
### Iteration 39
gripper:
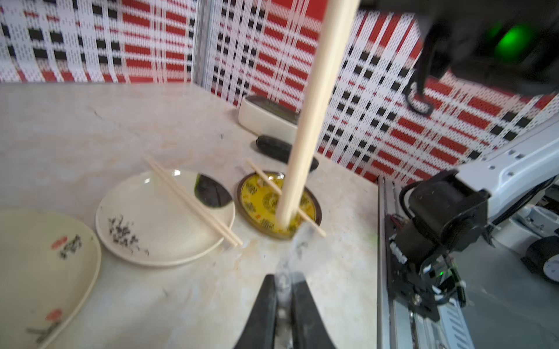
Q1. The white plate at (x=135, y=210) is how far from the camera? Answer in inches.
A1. Roughly 9.5 inches

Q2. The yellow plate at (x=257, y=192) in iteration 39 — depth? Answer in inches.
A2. Roughly 13.6 inches


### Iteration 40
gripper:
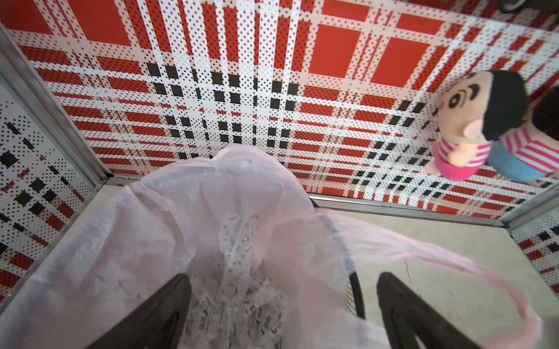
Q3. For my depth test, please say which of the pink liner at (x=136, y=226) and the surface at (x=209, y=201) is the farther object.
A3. The surface at (x=209, y=201)

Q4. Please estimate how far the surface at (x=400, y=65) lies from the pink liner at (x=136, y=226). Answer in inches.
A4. Roughly 17.0 inches

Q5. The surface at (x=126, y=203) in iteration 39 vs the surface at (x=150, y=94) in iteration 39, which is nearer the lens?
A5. The surface at (x=126, y=203) in iteration 39

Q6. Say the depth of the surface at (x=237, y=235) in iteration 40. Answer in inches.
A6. Roughly 10.7 inches


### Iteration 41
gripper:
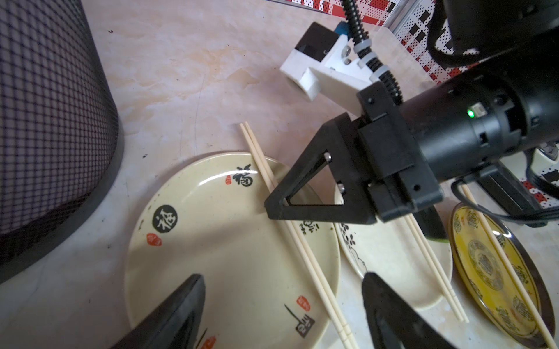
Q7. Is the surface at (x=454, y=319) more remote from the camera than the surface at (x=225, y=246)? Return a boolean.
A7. True


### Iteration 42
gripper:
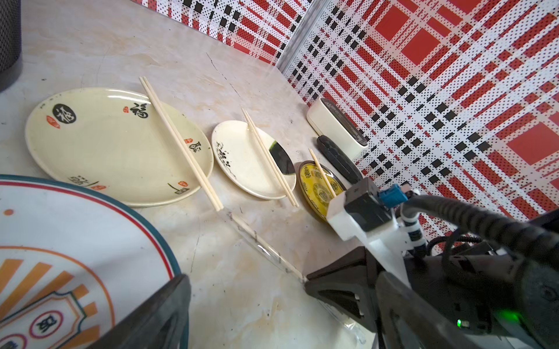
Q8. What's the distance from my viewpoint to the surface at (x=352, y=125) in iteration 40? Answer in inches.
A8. Roughly 16.9 inches

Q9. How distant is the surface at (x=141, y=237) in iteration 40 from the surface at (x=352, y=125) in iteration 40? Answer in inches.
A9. Roughly 16.0 inches

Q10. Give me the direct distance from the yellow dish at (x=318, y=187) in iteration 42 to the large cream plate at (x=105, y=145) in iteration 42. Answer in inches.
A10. Roughly 12.7 inches

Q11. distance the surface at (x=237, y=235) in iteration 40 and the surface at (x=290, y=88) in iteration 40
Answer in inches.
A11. Roughly 10.3 inches

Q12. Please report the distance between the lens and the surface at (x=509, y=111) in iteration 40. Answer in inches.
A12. Roughly 11.0 inches

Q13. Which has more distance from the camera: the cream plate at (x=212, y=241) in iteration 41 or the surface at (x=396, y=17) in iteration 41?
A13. The surface at (x=396, y=17) in iteration 41

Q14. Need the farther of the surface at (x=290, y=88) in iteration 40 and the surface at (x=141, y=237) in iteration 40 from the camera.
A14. The surface at (x=290, y=88) in iteration 40

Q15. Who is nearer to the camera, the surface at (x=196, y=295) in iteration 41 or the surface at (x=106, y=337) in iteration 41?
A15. The surface at (x=196, y=295) in iteration 41

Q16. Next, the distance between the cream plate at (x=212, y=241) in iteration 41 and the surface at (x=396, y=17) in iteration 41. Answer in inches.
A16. Roughly 29.6 inches

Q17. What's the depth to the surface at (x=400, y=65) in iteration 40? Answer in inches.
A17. Roughly 13.3 inches

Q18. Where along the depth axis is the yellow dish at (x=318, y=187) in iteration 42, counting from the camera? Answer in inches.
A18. Roughly 15.5 inches

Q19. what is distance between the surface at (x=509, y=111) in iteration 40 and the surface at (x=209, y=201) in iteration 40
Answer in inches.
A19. Roughly 16.9 inches

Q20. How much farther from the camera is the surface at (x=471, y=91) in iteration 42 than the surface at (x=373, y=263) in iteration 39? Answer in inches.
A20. 7.8 inches

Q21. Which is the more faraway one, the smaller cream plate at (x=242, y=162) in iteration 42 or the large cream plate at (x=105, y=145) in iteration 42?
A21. The smaller cream plate

